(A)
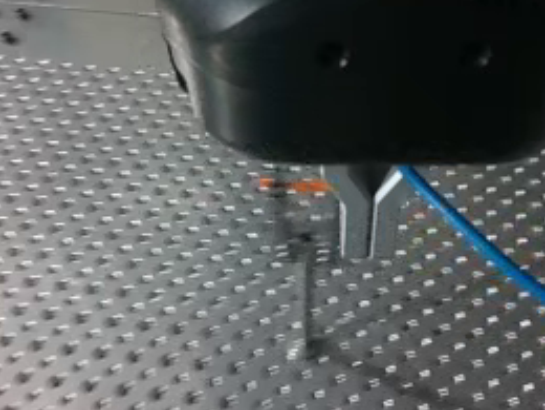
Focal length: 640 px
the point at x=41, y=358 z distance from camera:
0.390m
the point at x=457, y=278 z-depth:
0.402m
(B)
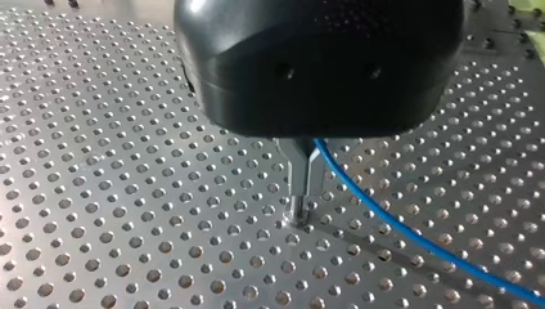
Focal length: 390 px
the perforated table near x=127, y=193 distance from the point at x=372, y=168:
0.183m
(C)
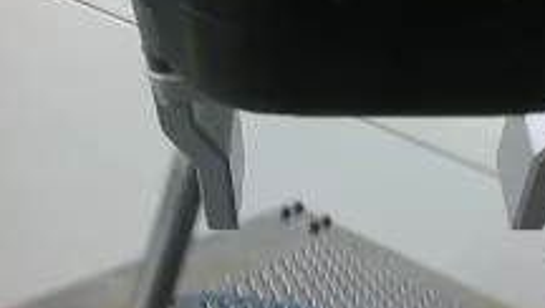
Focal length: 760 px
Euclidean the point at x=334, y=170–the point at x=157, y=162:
0.325m
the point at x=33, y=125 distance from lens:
1.447m
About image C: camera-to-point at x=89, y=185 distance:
1.406m
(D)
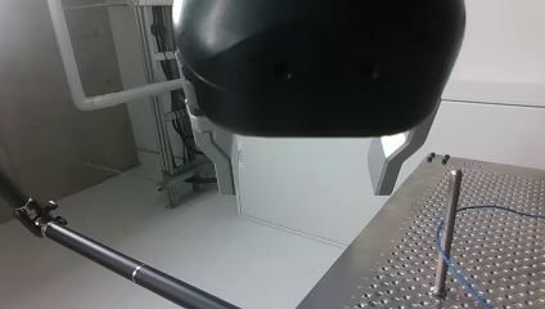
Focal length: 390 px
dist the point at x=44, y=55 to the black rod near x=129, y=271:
2.141m
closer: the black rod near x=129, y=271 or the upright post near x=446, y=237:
the upright post
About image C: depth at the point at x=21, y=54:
1.444m
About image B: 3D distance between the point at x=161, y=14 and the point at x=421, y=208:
0.345m
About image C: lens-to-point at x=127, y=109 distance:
1.350m
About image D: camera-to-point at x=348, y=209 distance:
1.643m
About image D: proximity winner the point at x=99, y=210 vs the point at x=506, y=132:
the point at x=506, y=132
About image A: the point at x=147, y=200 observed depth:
0.454m
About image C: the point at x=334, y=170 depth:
1.197m
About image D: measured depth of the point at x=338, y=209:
1.668m
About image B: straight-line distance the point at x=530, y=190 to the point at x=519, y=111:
0.091m
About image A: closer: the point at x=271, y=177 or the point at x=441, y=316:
the point at x=441, y=316
